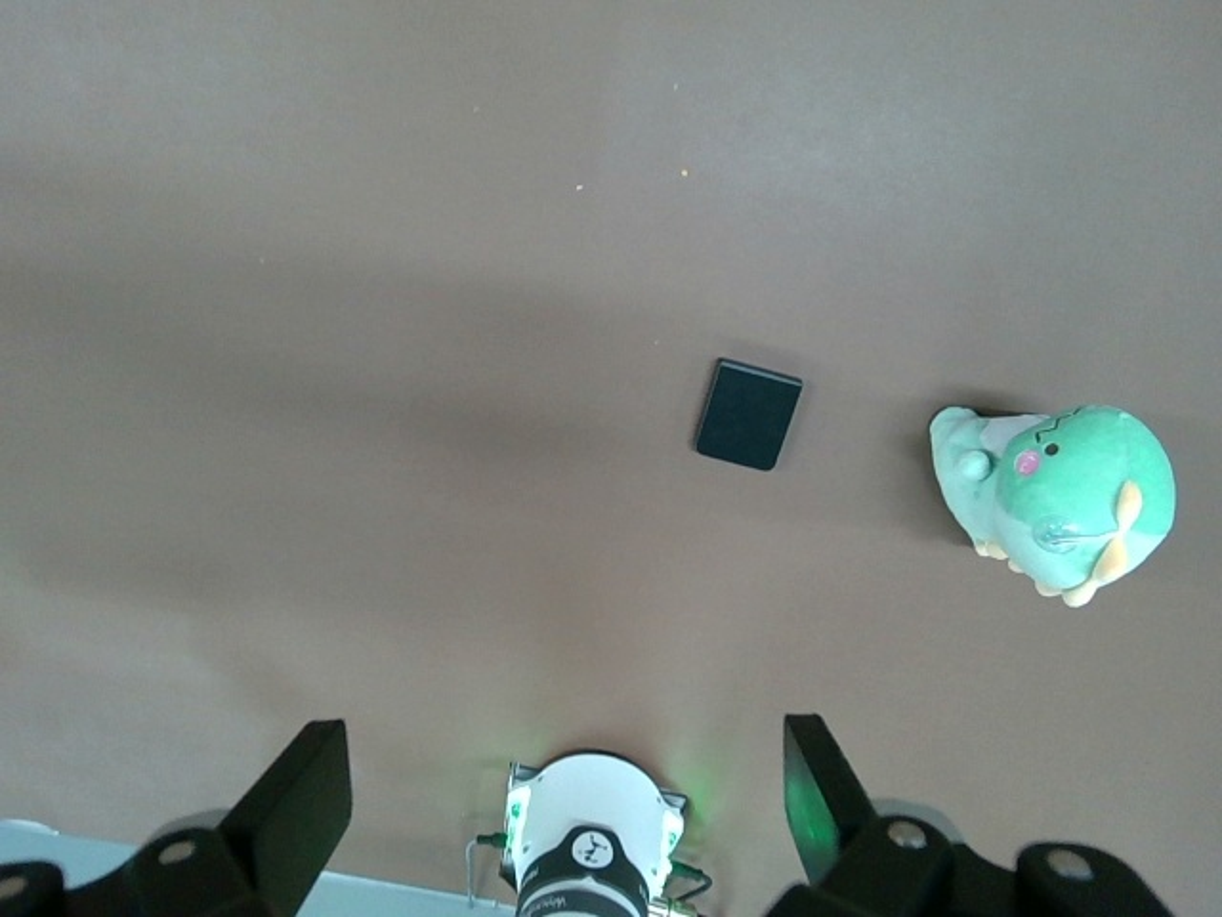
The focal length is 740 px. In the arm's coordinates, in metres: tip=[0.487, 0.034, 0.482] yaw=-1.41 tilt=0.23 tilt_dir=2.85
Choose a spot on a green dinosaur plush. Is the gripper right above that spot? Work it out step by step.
Green dinosaur plush: at (1056, 495)
Where the gripper would land: (653, 351)
Gap right in the picture ≈ 0.263 m
Gap up in the picture ≈ -0.062 m
Picture right, in the arm's axes = (cos(yaw), sin(yaw)) = (cos(-1.41), sin(-1.41)) = (0.160, -0.987)
Picture up, in the arm's axes = (-sin(yaw), cos(yaw)) = (0.987, 0.160)
Move = gap right · picture right + gap up · picture up = 0.263 · (0.160, -0.987) + (-0.062) · (0.987, 0.160) = (-0.019, -0.270) m
Goal = tip + move = (0.487, 0.034) + (-0.019, -0.270) = (0.468, -0.236) m
Distance to move = √((-0.019)² + (-0.270)²) = 0.271 m
Lined up (within 0.02 m)? 0.271 ≥ 0.02, so no
